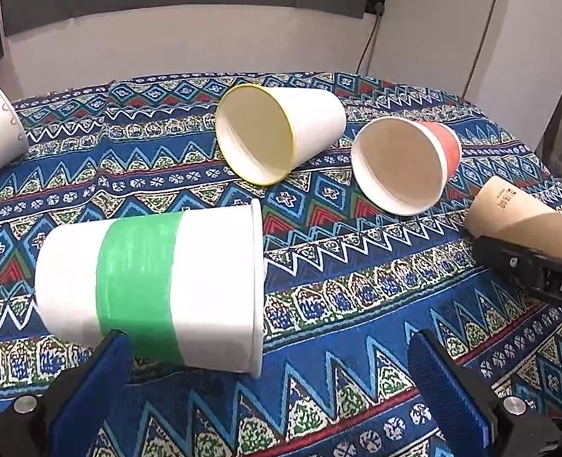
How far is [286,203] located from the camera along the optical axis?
9.57 inches

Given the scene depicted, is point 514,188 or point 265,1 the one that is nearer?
point 514,188

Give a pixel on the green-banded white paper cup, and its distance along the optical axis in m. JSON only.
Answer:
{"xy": [153, 286], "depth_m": 0.109}

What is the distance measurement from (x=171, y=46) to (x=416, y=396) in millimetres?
1061

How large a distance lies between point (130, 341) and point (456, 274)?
21.0 centimetres

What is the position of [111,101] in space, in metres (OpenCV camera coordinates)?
(-0.178, -0.137, 0.315)

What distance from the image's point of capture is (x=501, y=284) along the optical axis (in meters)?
0.219

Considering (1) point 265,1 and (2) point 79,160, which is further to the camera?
(1) point 265,1

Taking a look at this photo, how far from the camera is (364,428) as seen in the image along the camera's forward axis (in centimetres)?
13.8

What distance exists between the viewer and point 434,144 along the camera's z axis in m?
0.210

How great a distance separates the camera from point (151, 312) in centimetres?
10.8

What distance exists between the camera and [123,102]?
1.047 ft

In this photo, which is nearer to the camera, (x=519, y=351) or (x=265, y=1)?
(x=519, y=351)

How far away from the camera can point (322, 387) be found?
0.499 ft

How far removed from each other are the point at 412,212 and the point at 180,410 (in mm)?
201

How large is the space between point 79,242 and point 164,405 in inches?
3.17

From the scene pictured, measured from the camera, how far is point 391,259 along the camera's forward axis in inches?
8.60

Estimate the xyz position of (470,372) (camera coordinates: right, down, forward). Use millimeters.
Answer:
(55, 41, 81)
